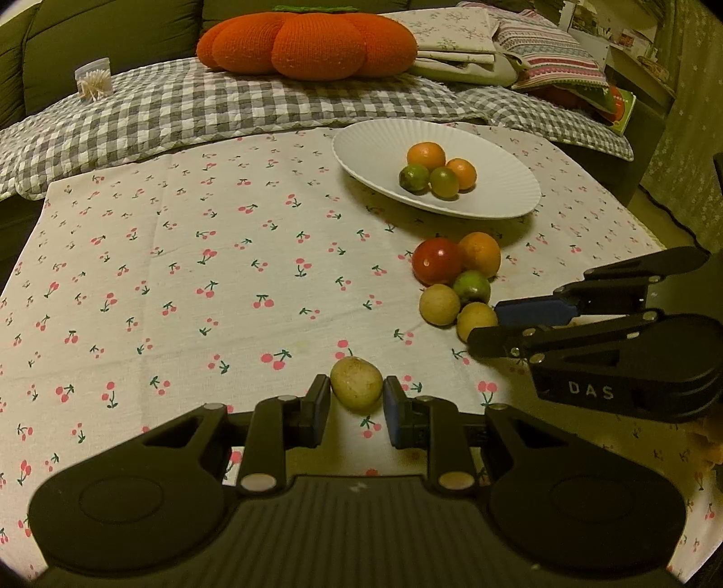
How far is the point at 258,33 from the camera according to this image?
326 mm

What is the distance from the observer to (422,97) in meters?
0.450

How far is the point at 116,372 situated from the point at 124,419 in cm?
3.4

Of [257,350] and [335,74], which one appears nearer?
[257,350]

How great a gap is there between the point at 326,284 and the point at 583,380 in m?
0.171

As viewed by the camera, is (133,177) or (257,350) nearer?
(257,350)

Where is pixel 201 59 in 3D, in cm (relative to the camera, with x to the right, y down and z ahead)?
(-24.9, -39.1, 38.9)

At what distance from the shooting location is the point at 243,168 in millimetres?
323

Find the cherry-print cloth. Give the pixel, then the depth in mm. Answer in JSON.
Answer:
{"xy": [180, 271], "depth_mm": 228}

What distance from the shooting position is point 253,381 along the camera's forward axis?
0.181 meters

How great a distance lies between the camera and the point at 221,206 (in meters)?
0.282

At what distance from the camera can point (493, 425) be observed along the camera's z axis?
0.084 metres

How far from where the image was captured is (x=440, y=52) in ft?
1.768

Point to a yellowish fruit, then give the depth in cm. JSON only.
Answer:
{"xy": [356, 384], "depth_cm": 14.7}

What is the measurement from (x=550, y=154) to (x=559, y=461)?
0.552 m

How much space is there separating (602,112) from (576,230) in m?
0.679

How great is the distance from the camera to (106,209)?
27.1 centimetres

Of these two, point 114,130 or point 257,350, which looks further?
point 114,130

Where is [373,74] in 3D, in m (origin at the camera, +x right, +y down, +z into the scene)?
(0.024, -0.340, 0.416)
